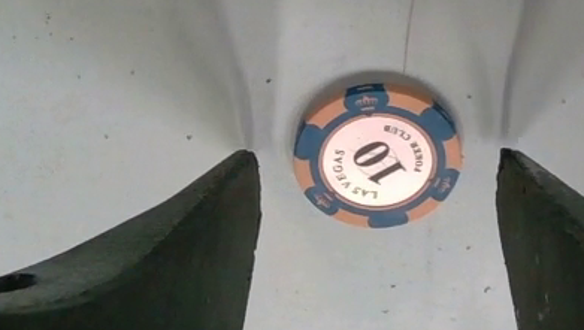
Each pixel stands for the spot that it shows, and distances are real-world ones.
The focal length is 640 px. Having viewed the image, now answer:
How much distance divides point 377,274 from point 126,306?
0.11 meters

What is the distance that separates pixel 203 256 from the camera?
0.344 ft

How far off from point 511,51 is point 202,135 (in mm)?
74

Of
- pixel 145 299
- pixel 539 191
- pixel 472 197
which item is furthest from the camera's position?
pixel 472 197

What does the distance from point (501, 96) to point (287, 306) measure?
0.282 feet

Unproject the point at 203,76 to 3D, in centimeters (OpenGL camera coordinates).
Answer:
(-1.9, 2.0, -14.7)

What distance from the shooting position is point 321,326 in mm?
191

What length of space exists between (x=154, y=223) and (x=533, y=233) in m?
0.06

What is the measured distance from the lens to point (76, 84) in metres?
0.15

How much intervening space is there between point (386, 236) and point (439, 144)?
33 mm

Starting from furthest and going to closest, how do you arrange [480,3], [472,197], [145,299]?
1. [472,197]
2. [480,3]
3. [145,299]

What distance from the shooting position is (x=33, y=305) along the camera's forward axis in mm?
68

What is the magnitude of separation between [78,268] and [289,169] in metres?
0.08

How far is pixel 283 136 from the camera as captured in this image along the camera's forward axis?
0.15 m

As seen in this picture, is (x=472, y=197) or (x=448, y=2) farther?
(x=472, y=197)

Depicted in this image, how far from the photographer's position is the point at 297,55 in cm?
14.1

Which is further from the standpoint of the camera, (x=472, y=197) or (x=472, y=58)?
(x=472, y=197)

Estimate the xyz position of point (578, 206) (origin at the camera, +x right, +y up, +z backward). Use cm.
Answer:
(4.8, -0.7, -10.3)

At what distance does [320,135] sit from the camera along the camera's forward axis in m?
0.15

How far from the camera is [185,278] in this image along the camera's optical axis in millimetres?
96

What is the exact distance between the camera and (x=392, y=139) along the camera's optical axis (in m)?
0.15

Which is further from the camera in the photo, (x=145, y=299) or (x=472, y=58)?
(x=472, y=58)

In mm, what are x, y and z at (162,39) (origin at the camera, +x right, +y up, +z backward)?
(-28, 27, -142)
